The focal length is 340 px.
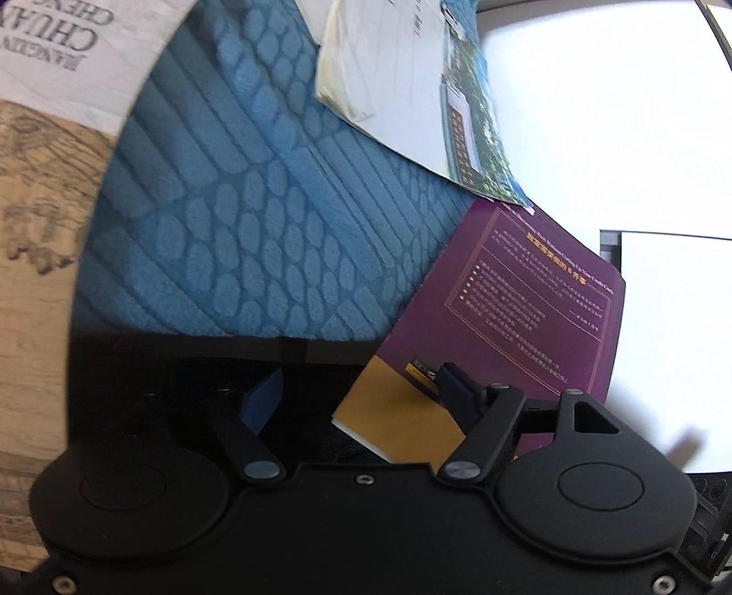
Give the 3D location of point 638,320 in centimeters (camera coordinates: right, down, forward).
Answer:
(29.5, 3.2, 27.8)

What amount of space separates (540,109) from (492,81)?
0.082 m

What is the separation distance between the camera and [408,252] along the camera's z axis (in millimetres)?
185

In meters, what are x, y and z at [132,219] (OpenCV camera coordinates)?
(-0.066, -0.021, 0.080)

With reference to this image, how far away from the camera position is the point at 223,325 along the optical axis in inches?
4.19

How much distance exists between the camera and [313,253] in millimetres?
135

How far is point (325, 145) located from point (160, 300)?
0.090m

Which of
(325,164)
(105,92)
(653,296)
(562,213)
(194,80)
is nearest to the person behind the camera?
(105,92)

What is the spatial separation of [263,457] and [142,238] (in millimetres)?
69

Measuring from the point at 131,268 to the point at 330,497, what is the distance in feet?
0.261

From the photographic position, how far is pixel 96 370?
0.073 m

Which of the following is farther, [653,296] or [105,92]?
[653,296]

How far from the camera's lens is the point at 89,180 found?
0.211 ft

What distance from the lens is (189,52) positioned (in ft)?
0.270

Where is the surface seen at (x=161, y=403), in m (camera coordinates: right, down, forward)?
(-0.059, 0.032, 0.082)

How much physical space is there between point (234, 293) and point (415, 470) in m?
0.080

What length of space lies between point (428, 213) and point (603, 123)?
0.990 ft

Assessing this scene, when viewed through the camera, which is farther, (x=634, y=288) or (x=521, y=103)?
(x=521, y=103)

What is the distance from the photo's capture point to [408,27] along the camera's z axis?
0.172 meters

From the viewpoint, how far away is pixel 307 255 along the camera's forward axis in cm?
13.2

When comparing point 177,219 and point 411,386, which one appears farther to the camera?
point 411,386

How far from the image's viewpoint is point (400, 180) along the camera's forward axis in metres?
0.174

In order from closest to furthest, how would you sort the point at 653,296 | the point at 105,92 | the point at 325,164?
1. the point at 105,92
2. the point at 325,164
3. the point at 653,296
